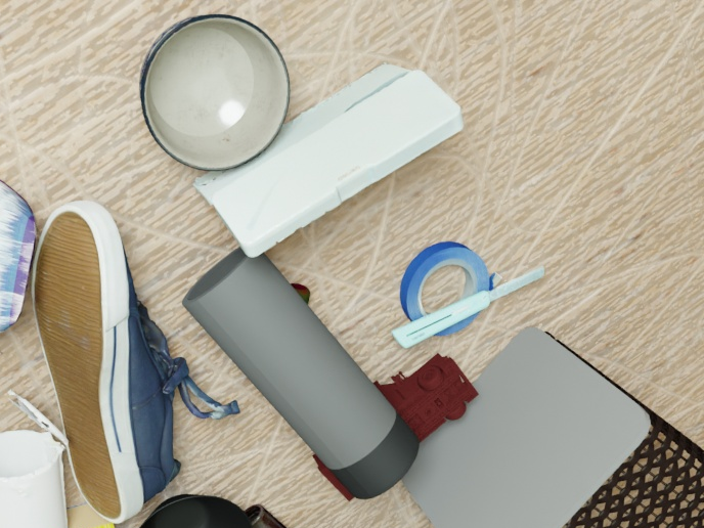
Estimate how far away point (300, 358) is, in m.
0.793
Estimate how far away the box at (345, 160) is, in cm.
74.2
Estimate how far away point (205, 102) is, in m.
0.700
